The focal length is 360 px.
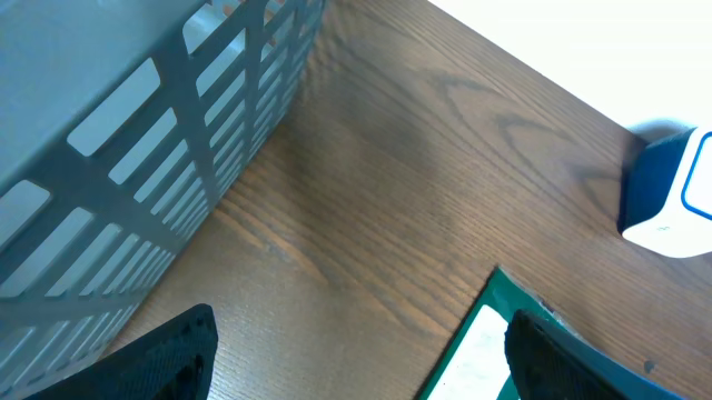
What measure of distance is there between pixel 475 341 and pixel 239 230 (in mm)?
236

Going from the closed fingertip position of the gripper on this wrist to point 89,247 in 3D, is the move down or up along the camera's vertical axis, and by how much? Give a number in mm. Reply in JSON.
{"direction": "up", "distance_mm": 18}

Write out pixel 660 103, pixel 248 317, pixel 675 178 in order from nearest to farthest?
pixel 248 317
pixel 675 178
pixel 660 103

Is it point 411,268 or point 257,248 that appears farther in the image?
point 411,268

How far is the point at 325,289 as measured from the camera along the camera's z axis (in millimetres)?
315

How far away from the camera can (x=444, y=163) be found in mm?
382

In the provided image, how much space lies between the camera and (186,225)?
0.713ft

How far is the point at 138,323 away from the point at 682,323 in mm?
551

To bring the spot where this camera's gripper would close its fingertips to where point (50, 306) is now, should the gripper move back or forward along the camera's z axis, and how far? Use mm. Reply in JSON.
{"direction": "forward", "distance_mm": 18}

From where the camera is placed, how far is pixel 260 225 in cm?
31.6

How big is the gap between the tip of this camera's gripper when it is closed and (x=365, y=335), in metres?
0.233

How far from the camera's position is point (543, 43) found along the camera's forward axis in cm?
41.9

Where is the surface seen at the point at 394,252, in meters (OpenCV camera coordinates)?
(0.034, 0.049, 0.340)

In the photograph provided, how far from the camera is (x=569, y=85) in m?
0.450

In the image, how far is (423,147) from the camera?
381mm

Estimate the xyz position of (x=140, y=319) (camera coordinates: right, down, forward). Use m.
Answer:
(-0.167, 0.091, 0.274)

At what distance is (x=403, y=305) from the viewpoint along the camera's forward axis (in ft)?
1.080

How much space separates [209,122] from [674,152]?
0.461m

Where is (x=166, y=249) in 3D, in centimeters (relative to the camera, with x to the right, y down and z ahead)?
(-11.1, 2.8, 20.8)

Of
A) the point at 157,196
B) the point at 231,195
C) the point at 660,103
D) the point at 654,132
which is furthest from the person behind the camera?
the point at 654,132

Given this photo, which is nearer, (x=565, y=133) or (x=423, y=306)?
(x=423, y=306)

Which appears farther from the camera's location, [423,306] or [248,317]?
[423,306]

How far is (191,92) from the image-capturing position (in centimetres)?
11.6

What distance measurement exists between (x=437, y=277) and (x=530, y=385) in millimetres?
266

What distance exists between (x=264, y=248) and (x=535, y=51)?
38.8 cm

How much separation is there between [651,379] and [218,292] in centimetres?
44.2

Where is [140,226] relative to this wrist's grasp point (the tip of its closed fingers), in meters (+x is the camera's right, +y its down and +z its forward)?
(-0.085, -0.024, 0.047)
